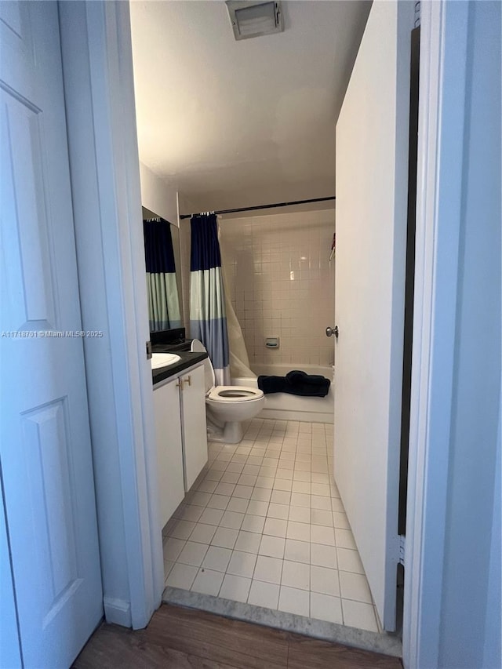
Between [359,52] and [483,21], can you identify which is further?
[359,52]

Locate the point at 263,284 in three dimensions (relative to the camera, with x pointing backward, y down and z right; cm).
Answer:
(-320, -64, 16)

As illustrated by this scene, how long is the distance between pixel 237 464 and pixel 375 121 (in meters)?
1.90

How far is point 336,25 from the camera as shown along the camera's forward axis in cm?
97

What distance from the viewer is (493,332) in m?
0.58

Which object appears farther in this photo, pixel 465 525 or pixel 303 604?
pixel 303 604

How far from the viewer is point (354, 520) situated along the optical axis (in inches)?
41.2

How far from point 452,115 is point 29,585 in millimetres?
1473

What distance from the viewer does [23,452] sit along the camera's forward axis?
0.61 metres

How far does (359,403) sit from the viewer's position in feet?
3.25

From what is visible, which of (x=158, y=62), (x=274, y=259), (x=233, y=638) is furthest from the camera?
(x=274, y=259)

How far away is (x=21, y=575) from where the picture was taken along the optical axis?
60 centimetres

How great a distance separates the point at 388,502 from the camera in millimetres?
753

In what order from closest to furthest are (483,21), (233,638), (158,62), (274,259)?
1. (483,21)
2. (233,638)
3. (158,62)
4. (274,259)

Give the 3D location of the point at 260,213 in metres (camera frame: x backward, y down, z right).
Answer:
(-3.00, -1.44, 0.12)

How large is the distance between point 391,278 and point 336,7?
105cm

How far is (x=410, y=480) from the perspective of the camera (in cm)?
68

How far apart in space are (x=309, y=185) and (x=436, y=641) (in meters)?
2.74

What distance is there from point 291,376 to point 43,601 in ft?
6.60

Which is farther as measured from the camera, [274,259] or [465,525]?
[274,259]

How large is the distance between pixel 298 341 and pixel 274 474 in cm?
183

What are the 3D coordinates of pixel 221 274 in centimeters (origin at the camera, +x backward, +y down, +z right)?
(-235, -57, -28)

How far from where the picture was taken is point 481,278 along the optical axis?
0.58m
